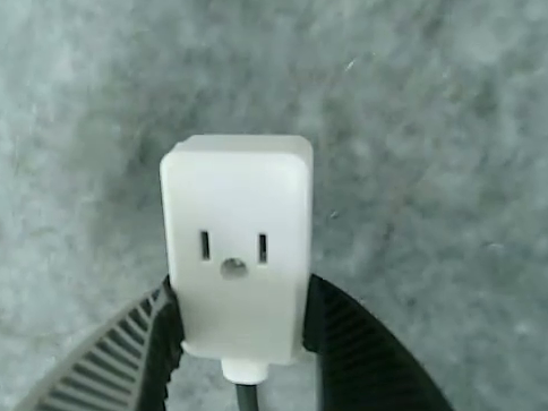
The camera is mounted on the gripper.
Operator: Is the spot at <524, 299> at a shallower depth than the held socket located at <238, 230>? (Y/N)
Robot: N.
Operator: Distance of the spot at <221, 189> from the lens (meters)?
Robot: 0.107 meters.
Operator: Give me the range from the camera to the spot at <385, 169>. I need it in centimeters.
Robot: 14.1 centimeters.
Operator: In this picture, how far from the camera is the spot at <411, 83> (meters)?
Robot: 0.135 meters.
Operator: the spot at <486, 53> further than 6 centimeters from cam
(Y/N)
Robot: Y.
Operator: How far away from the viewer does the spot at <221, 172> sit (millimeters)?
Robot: 106 millimeters.
